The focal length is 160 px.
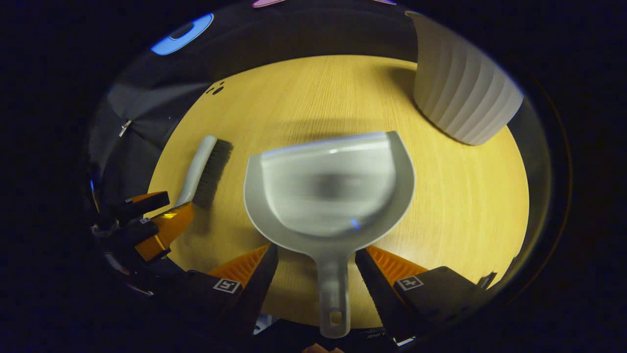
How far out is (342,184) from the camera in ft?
0.573

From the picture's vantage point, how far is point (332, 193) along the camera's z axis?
0.570 ft

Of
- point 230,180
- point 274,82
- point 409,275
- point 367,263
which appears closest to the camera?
point 409,275

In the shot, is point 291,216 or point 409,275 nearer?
point 409,275

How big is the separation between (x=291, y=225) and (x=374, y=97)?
26.9cm

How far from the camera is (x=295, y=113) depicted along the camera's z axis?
0.249 m

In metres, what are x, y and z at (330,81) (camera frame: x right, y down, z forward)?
(0.034, -0.235, 0.267)

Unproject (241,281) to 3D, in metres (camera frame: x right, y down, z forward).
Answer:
(-0.046, 0.072, 0.071)

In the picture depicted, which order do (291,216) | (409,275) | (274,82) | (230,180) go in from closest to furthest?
1. (409,275)
2. (291,216)
3. (230,180)
4. (274,82)

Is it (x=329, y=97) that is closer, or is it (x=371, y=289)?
(x=371, y=289)

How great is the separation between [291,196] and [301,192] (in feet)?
0.045

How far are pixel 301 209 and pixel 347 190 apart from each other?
0.187 ft

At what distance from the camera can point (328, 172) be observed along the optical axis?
18.0cm

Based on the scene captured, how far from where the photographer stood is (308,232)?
16.1cm

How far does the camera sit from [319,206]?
0.172 meters

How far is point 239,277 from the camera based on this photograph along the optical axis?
0.074 metres

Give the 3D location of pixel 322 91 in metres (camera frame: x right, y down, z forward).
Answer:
(0.015, -0.195, 0.258)

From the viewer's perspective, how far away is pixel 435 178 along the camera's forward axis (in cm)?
16.4

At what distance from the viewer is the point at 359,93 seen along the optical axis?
9.43 inches

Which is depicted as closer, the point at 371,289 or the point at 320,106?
the point at 371,289

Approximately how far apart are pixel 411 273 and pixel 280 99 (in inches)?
13.67

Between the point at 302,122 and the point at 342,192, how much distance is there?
0.146 meters

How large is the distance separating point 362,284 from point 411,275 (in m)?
0.099
